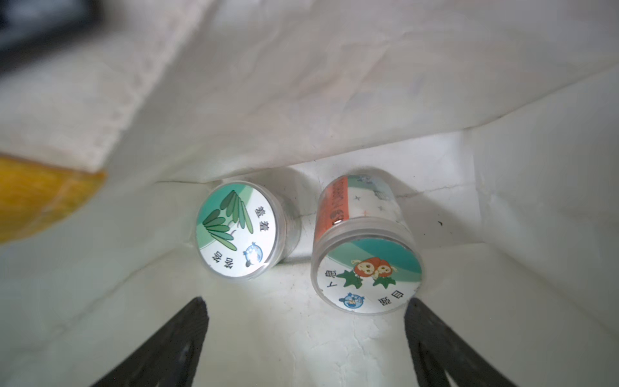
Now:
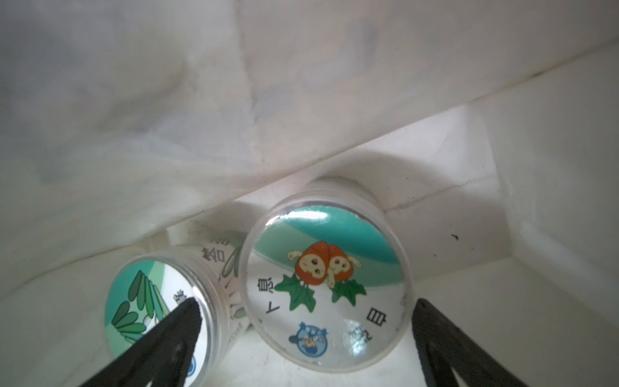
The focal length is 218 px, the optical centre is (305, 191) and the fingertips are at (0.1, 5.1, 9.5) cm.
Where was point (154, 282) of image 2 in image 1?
[242, 199]
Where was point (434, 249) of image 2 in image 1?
[425, 230]
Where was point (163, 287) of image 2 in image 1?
[249, 203]
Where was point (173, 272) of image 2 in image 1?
[259, 194]
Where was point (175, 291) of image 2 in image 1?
[257, 206]
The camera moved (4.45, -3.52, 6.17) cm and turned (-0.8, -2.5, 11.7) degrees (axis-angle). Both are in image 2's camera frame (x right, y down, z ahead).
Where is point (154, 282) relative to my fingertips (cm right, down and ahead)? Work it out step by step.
Same point in image 1: (242, 199)
Lens distortion: small
Without the rotation = (242, 199) rotated by (0.8, 2.5, -11.7) degrees = (255, 207)
Parallax in x = 255 - 154 = 101 px
Pixels from centre = 255 - 305 = -50 px
Depth = (focal length * move right - pixels from centre * move ahead) / parallax = (218 * 4.45 - (-50) * 6.17) / 101 = (970.1 - (-308.5)) / 101 = 1278.6 / 101 = 12.7 cm
Right of the camera ~ -8.8 cm
Down from the camera ~ 5.0 cm
From the fingertips = (right, down, depth) - fingertips = (-8.8, 5.0, 12.7) - (0.1, 5.1, 9.5) = (-8.9, -0.1, 3.2) cm
Between the fingers? no
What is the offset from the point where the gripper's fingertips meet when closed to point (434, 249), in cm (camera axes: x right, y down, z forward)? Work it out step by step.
Same point in image 1: (425, 230)
Lens distortion: small
Without the rotation = (425, 230) rotated by (0.8, 2.5, -11.7) degrees = (443, 201)
Parallax in y = 201 - 249 = -48 px
Pixels from centre = 201 - 191 = 10 px
Depth = (focal length * move down - pixels from centre * move ahead) / parallax = (218 * (-3.52) - 10 * 6.17) / (-48) = (-767.36 - 61.7) / (-48) = -829.06 / (-48) = 17.3 cm
Right of the camera ~ 10.2 cm
Down from the camera ~ 4.3 cm
From the fingertips = (right, down, depth) - fingertips = (10.2, 4.3, 17.3) - (0.1, 5.1, 9.5) = (10.1, -0.8, 7.8) cm
Between the fingers? no
